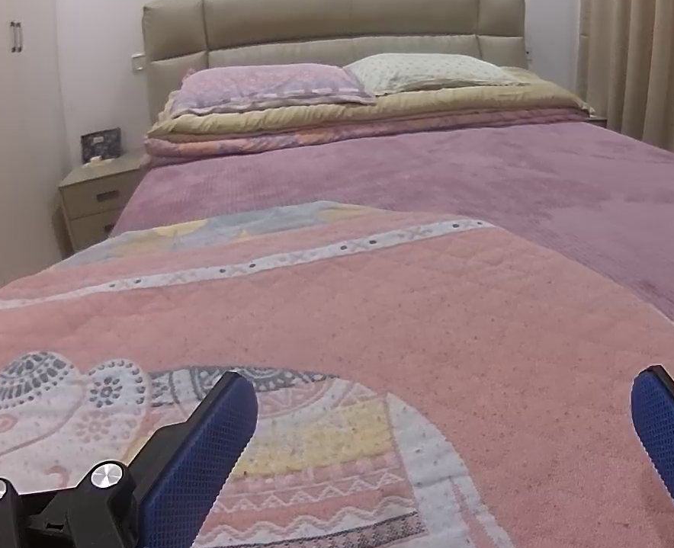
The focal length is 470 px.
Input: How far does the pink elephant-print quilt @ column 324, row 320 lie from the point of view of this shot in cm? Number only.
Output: 27.8
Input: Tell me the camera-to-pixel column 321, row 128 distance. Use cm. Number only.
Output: 151.5
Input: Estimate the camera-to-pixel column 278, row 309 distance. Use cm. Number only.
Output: 29.2
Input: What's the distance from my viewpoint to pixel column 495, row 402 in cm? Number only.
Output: 20.6
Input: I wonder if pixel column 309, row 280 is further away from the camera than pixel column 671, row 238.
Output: No
